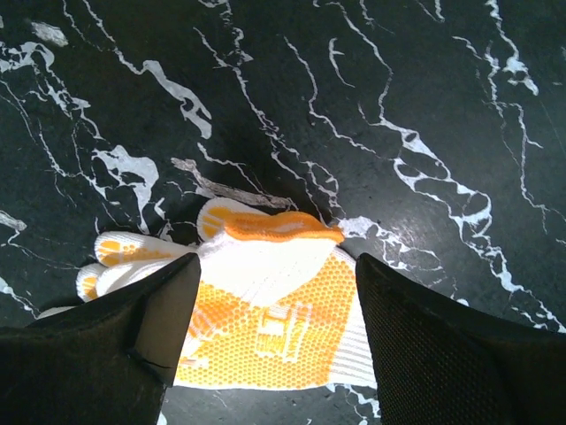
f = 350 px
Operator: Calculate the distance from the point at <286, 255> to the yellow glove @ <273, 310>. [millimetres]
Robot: 58 mm
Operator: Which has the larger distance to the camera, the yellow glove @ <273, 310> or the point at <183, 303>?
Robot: the yellow glove @ <273, 310>
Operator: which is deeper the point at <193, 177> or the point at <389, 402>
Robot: the point at <193, 177>
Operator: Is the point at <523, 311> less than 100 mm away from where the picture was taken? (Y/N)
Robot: N
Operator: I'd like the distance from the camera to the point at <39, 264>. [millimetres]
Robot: 227 mm
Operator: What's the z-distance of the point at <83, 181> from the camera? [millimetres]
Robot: 210 mm
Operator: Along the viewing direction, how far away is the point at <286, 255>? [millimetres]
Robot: 190 mm
